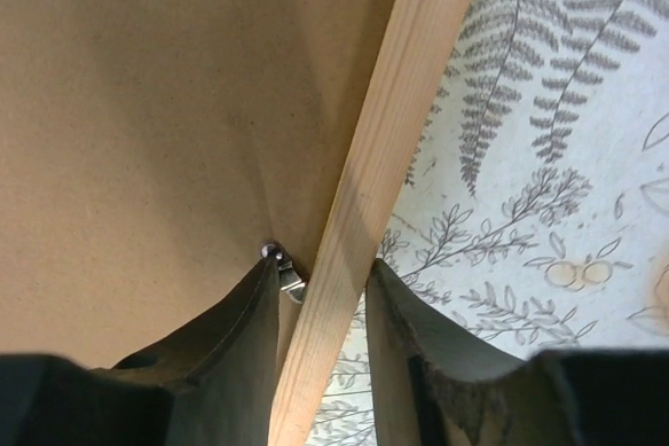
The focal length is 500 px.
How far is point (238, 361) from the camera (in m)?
0.074
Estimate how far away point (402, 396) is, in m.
0.068
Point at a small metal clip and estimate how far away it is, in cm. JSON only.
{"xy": [294, 286], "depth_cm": 15.8}
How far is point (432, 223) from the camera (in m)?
0.148
